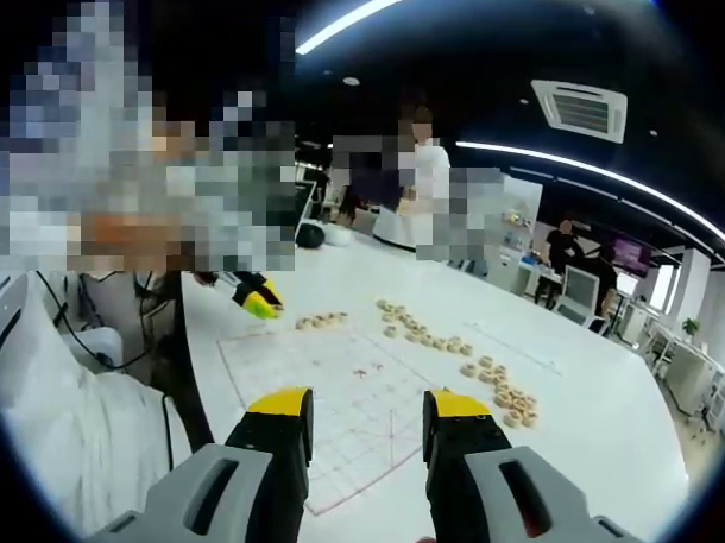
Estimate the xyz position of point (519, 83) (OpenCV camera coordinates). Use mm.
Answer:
(1574, -1905, 1600)

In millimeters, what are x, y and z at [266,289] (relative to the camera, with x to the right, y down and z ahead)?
(-144, 27, 357)

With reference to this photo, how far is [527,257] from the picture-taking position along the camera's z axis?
340.1cm

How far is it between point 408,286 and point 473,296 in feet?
0.857

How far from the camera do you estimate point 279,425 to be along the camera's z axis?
0.244ft

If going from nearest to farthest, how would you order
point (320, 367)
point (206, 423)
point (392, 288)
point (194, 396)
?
1. point (206, 423)
2. point (194, 396)
3. point (320, 367)
4. point (392, 288)

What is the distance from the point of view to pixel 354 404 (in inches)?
10.74

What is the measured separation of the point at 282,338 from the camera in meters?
0.372

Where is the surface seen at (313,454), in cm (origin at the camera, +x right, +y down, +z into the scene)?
(-4.8, 17.6, 19.1)

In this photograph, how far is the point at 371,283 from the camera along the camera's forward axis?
73.5cm

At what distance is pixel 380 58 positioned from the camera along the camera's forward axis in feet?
6.814

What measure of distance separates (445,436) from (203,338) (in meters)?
0.362

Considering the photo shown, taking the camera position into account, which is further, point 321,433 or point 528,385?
point 528,385

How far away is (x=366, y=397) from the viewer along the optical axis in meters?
0.289

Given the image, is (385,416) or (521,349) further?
(521,349)

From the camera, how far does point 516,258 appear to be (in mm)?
3307

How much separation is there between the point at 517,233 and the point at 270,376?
422.0 centimetres

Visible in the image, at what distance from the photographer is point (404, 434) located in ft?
0.776

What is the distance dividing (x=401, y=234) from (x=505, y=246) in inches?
120.43

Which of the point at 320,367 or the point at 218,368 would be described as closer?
the point at 218,368

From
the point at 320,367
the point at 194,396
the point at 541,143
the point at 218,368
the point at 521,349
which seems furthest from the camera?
the point at 541,143

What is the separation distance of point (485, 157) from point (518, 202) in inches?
48.13

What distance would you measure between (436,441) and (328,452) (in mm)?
185
